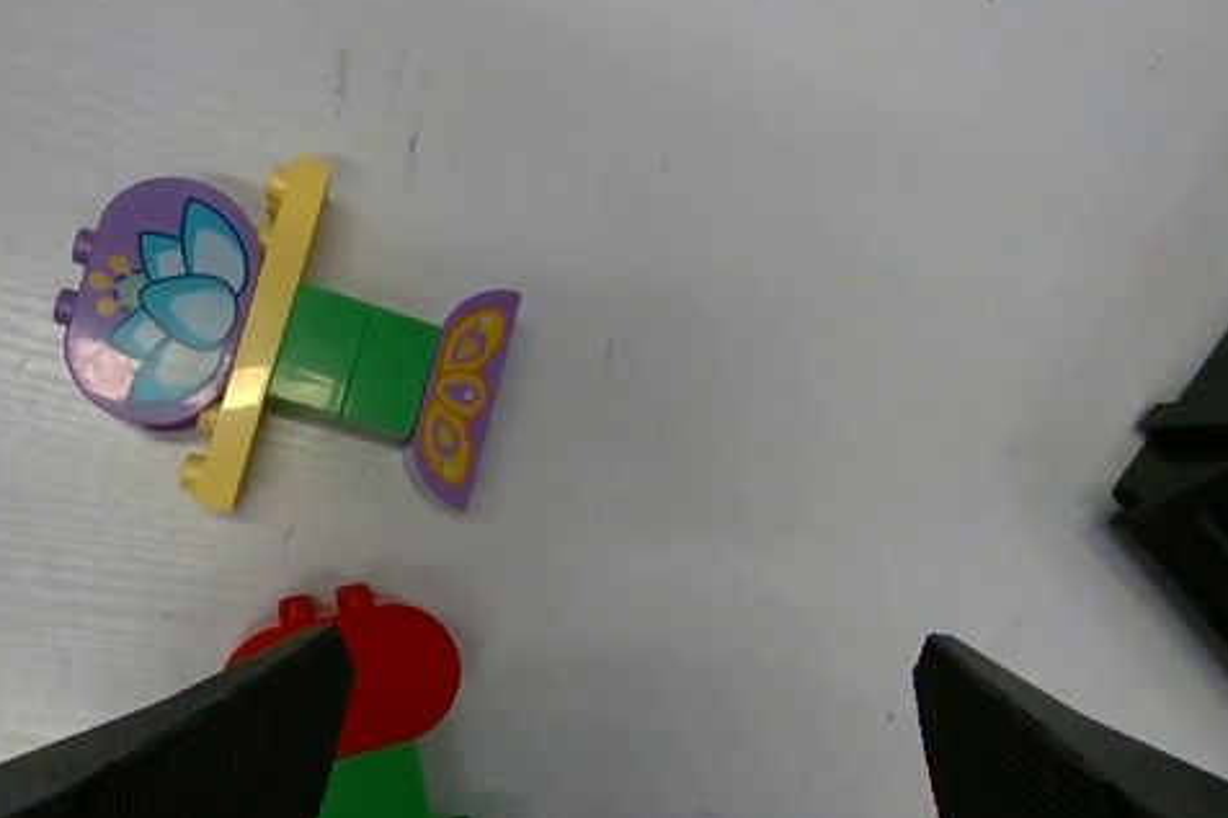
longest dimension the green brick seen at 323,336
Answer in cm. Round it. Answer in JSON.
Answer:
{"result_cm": 3}
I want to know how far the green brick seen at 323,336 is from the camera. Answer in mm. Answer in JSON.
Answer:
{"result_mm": 266}
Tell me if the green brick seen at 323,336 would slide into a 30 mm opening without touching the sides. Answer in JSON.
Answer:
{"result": true}
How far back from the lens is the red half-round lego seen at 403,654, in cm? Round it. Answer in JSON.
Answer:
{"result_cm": 28}
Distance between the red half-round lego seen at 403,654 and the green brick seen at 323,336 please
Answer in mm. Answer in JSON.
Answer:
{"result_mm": 88}
